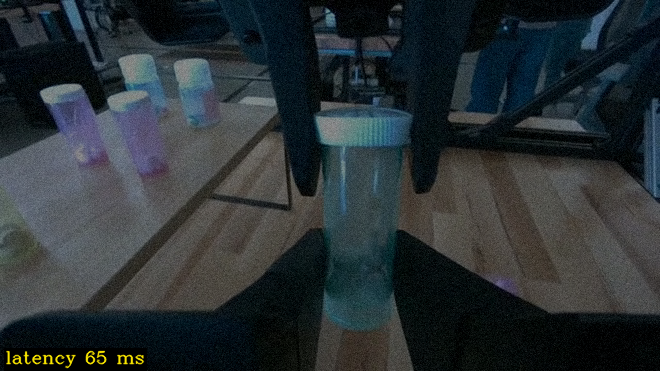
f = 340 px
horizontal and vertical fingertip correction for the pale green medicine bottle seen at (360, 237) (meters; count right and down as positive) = -0.002, -0.011
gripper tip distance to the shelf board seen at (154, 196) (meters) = 0.189
